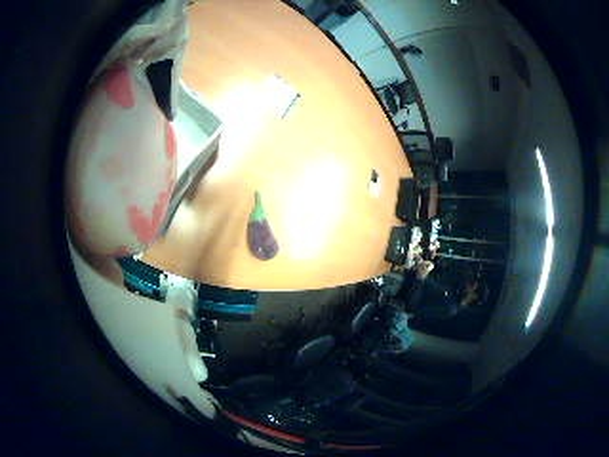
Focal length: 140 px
[request] Tell me the distance from the viewpoint to point [339, 181]. I need it in cm. Reply in plain English.
[reply] The z-distance from the camera to point [339, 181] is 70.2cm.
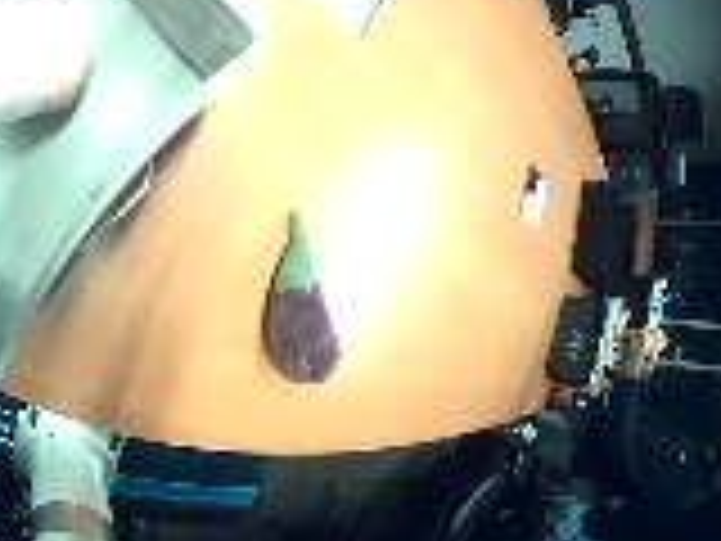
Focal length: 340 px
[request] Tell me the distance from the viewpoint to point [191, 173]. I need it in cm. Reply in plain English.
[reply] The z-distance from the camera to point [191, 173] is 34.1cm.
